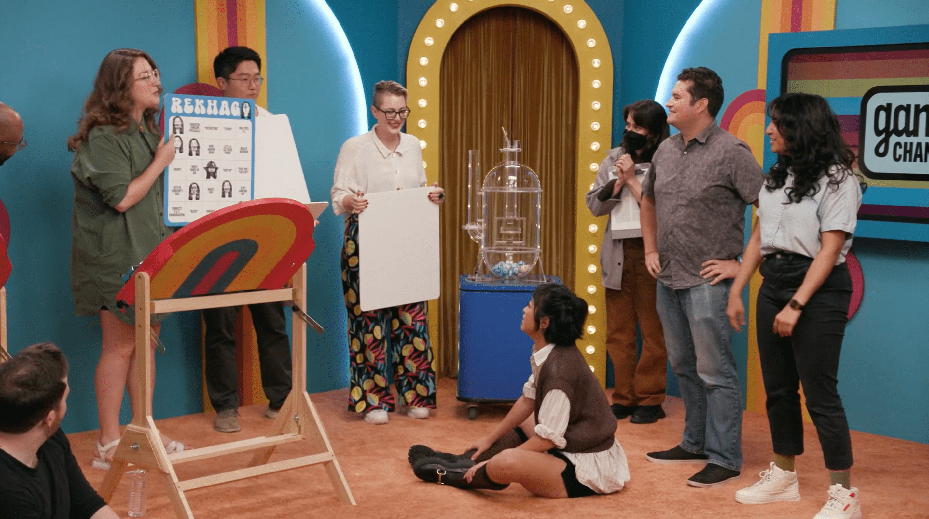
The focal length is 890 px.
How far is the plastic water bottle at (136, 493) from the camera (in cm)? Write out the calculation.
Edges: (136, 469), (138, 516)
True size ≈ 15.4 cm
Apparent size = √((138 − 136)² + (516 − 469)²) = 47 px
Distance = focal length × true size / apparent size = 890 × 15.4 / 47 = 291.6 cm
